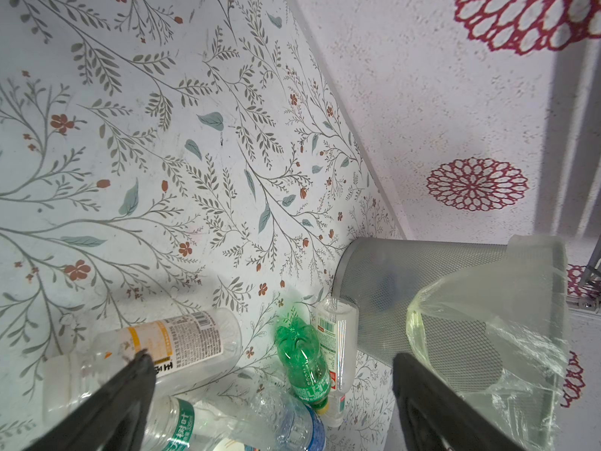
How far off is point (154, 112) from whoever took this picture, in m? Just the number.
0.223
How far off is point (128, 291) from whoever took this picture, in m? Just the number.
0.217
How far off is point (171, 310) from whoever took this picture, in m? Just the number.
0.248
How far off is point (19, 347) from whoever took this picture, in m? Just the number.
0.163
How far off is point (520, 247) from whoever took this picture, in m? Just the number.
0.366
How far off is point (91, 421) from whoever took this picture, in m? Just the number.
0.058
